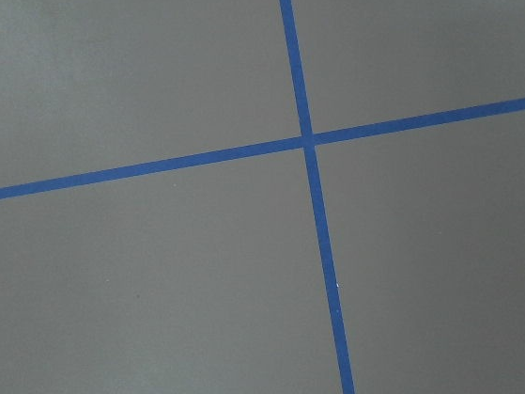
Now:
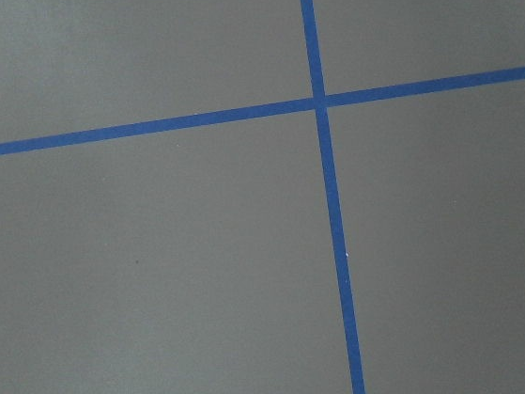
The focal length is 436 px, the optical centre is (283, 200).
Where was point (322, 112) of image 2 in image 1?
[310, 150]
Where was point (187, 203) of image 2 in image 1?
[184, 239]
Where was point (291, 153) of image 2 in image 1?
[282, 190]
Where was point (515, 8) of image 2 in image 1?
[492, 47]
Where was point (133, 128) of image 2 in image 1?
[132, 169]
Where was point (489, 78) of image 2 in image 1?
[470, 113]
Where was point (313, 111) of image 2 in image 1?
[301, 149]
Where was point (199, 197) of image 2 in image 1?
[196, 233]
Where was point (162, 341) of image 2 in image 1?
[163, 372]
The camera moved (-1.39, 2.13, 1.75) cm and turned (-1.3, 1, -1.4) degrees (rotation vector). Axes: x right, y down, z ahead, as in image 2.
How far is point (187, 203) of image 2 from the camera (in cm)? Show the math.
In image 1: (184, 239)
Lens distortion: small
With the camera's turn undone = (184, 239) rotated by (1.3, -1, 1.4) degrees = (175, 227)
Parallax in y = 227 - 203 = 24 px
Pixels from centre = 227 - 200 = 27 px
Depth = (focal length * move down - pixels from centre * move ahead) / parallax = (436 * 2.13 - 27 * 1.75) / 24 = (928.68 - 47.25) / 24 = 881.43 / 24 = 36.7 cm
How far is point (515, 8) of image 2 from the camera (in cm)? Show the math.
In image 1: (492, 47)
Lens distortion: small
With the camera's turn undone = (492, 47) rotated by (1.3, -1, 1.4) degrees = (488, 42)
Parallax in y = 42 - 8 = 34 px
Pixels from centre = 42 - 200 = -158 px
Depth = (focal length * move down - pixels from centre * move ahead) / parallax = (436 * 2.13 - (-158) * 1.75) / 34 = (928.68 - (-276.5)) / 34 = 1205.18 / 34 = 35.4 cm
